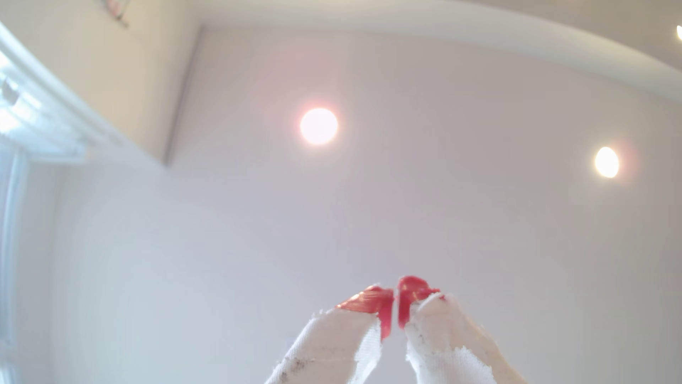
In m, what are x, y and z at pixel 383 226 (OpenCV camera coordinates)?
(0.045, 0.046, 0.804)

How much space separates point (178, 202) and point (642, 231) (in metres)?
1.019

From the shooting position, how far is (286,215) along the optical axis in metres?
0.805

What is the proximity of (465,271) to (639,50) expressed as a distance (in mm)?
654

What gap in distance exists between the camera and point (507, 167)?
82.5 cm

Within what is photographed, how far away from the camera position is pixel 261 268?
79.0 centimetres

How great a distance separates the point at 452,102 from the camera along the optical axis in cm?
84.2

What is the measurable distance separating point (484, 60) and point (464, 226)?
1.176 ft

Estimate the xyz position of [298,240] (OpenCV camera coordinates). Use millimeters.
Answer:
(-109, 72, 798)

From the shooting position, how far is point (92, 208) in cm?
80.6

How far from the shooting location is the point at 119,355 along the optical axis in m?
0.760

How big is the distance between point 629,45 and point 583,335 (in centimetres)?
65.3

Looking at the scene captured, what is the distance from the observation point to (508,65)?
2.819 ft

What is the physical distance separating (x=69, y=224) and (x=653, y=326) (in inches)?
55.32

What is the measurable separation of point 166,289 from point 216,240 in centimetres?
15.3

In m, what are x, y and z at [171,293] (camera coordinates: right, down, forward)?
(-0.369, 0.184, 0.781)

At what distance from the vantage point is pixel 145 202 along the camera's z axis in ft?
2.652

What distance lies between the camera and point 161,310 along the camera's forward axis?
0.775 meters
